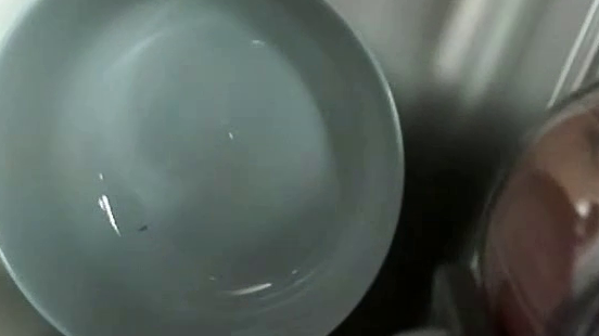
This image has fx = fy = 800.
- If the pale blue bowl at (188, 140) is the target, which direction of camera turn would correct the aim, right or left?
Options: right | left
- left
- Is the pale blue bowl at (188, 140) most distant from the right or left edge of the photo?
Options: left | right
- right
